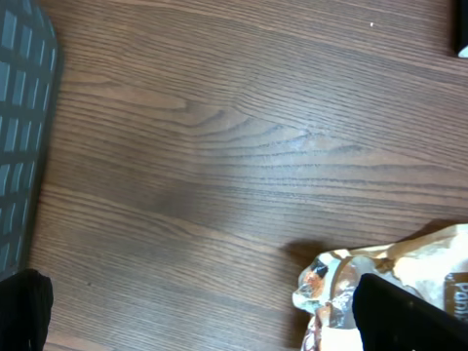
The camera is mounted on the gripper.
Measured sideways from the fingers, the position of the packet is 25.2 centimeters right.
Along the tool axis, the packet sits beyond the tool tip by 18.0 centimeters.
